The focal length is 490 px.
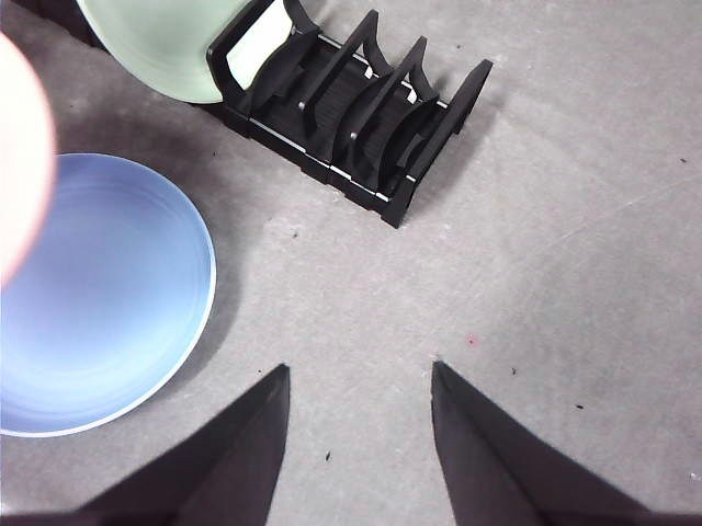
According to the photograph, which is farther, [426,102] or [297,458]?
[426,102]

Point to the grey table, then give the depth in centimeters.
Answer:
(548,275), 39.5 centimeters

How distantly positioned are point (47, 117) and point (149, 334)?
0.16m

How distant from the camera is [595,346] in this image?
0.38 m

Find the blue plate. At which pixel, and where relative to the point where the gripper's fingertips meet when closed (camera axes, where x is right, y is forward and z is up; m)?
(93,297), offset (-0.193, 0.236, 0.003)

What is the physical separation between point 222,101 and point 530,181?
0.26 m

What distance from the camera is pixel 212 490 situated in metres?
0.07

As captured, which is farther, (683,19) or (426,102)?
(683,19)

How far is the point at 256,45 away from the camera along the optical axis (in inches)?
15.85

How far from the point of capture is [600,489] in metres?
0.07

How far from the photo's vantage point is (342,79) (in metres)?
0.41

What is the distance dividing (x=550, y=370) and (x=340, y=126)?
244 millimetres

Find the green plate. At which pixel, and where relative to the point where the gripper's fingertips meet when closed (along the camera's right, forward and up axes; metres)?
[166,45], offset (-0.141, 0.237, 0.186)

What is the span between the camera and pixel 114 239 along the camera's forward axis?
37.5 cm

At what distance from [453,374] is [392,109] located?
0.32 m

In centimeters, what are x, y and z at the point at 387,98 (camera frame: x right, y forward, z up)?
(2.1, 36.5, 12.0)

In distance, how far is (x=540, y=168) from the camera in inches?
16.82

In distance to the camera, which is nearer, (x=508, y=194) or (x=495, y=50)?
(x=508, y=194)

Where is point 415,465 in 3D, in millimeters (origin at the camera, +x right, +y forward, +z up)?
(38, 343, -141)

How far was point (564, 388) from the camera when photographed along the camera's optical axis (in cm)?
36.7
